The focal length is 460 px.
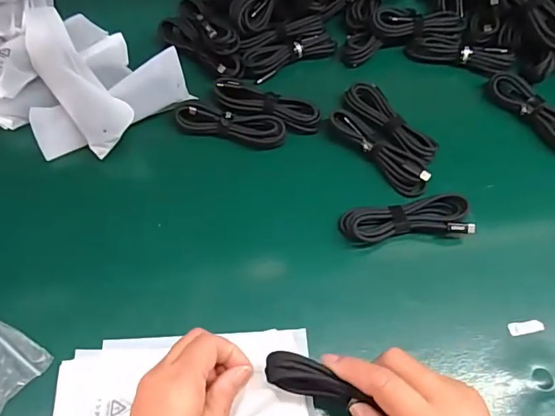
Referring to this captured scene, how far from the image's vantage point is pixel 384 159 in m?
0.44

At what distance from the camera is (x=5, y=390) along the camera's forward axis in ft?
1.09

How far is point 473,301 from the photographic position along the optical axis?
39.4cm

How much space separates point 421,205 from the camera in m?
0.41

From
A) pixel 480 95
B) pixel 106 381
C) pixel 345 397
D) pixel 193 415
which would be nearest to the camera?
pixel 193 415

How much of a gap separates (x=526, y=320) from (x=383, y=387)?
0.18m

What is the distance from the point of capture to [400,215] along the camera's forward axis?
411mm

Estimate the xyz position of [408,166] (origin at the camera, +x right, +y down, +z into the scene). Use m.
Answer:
(0.122, -0.039, 0.428)

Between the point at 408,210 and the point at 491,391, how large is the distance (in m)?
0.16

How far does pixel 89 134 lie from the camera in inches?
16.43

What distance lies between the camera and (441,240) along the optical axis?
429mm

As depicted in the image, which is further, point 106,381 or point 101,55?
point 101,55

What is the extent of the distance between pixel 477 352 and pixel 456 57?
0.32 meters

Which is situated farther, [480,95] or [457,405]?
[480,95]

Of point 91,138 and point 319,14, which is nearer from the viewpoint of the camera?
point 91,138

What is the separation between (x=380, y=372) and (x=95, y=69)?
38.1 cm

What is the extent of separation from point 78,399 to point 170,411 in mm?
109

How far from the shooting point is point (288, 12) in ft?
1.69

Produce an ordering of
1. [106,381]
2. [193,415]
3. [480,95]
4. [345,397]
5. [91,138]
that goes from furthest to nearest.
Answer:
[480,95]
[91,138]
[106,381]
[345,397]
[193,415]

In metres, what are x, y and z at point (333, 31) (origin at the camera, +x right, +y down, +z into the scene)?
(0.066, -0.209, 0.541)

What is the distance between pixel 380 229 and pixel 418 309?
0.08 m

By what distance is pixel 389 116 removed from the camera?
1.532 feet

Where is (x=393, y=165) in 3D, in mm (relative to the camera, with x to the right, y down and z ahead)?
(110, -41, 438)
